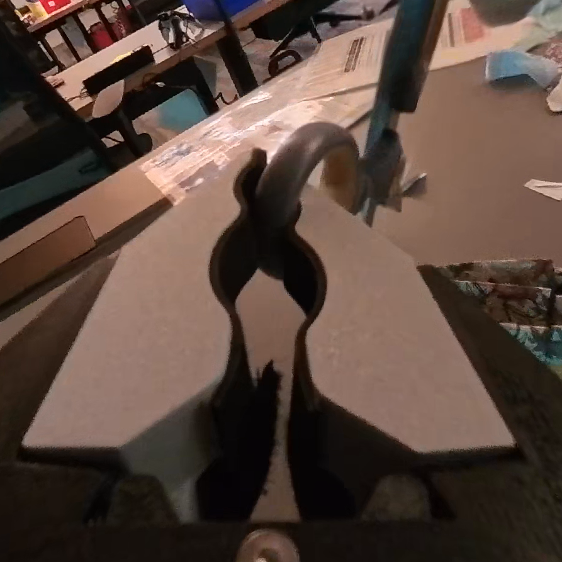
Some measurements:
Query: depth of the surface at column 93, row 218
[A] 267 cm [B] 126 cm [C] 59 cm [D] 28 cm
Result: C
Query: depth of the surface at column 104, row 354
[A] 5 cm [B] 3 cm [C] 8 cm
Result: C
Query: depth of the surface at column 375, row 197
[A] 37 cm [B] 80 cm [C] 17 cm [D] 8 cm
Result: C
